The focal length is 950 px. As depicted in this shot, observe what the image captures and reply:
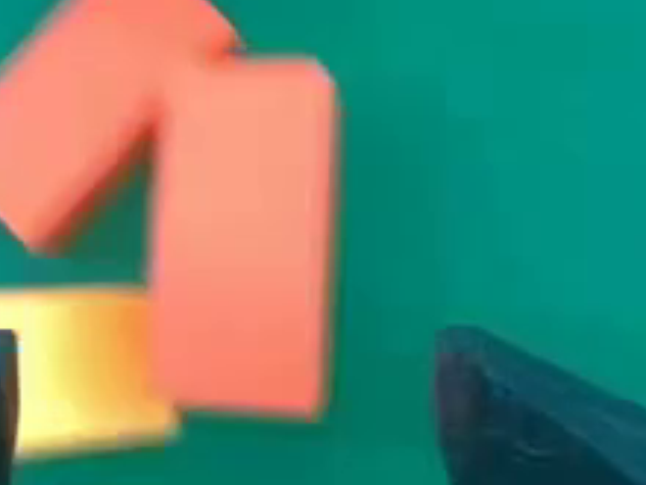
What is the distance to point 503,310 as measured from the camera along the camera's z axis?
0.630 feet

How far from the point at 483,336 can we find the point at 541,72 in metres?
0.100

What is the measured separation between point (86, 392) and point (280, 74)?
69 millimetres

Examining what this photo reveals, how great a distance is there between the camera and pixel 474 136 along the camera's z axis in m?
0.196

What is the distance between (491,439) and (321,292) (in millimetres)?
72

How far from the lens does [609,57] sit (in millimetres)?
195

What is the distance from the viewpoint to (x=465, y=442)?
4.15 inches

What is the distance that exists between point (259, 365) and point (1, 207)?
62mm

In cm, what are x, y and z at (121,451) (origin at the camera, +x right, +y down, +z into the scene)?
(-4.2, 4.4, 19.6)

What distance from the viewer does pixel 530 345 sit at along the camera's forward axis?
191 millimetres

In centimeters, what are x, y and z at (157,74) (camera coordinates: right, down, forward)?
(-3.3, -3.3, 18.2)

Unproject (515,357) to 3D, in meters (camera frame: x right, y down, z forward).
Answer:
(0.019, 0.012, 0.103)

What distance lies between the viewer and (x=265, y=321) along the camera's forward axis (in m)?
0.167

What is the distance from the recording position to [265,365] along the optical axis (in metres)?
0.167

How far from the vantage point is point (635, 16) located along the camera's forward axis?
0.640ft

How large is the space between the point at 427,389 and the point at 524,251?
0.107ft

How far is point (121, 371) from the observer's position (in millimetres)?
178
